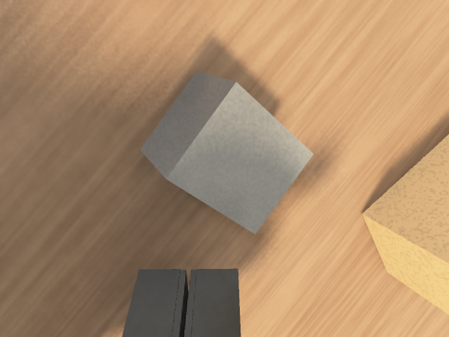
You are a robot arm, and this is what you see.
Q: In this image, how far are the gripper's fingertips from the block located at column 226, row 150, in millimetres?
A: 43mm
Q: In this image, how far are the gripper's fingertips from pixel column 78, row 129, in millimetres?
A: 51mm
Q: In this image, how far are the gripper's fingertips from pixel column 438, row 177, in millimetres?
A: 97mm
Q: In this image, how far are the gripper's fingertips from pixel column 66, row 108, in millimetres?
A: 56mm
